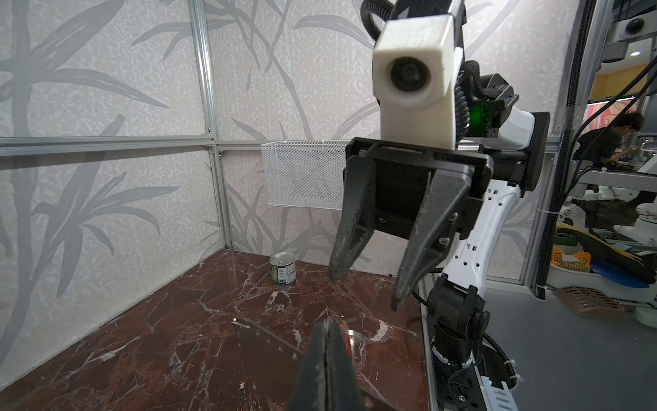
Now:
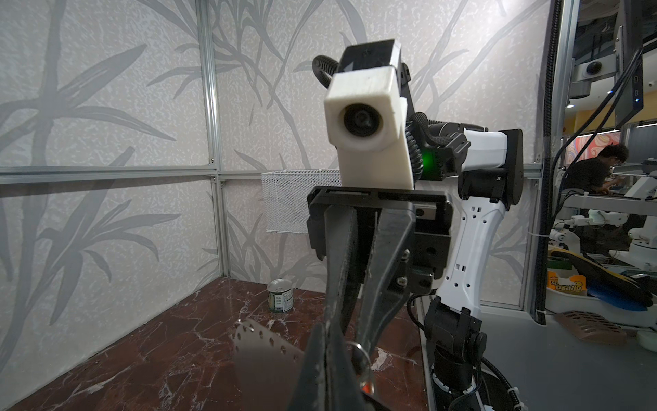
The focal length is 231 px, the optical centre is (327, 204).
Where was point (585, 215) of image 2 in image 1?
[595, 189]
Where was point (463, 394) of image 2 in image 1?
[462, 367]
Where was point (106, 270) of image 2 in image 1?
[107, 243]
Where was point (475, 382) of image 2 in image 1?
[474, 355]
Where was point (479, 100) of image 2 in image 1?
[498, 64]
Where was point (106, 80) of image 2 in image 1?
[85, 38]
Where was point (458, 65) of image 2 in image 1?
[479, 22]
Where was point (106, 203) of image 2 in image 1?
[100, 176]
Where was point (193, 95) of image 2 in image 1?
[184, 55]
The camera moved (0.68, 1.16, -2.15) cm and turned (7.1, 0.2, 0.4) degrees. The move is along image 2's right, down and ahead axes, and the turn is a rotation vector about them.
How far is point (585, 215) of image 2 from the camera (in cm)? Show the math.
Same point in image 1: (595, 189)
Lens distortion: small
Corrected for the turn = (595, 189) rotated by (-7.1, -0.2, -0.4) degrees = (593, 216)
Disparity in x = 593 - 585 = 8 px, too small to triangulate
Depth by eye: about 90.5 cm
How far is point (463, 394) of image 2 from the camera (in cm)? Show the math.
Same point in image 1: (462, 367)
Lens distortion: small, but non-square pixels can throw off triangulation
Depth by eye: about 39.6 cm
